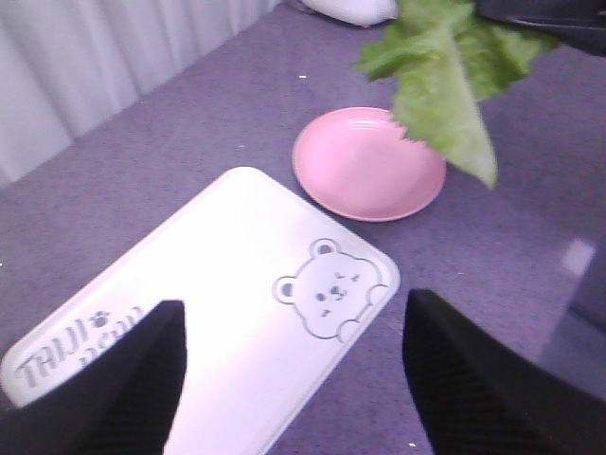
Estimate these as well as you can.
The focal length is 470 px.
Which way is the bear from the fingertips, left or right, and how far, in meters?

0.050 m to the right

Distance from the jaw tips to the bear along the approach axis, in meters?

0.353 m

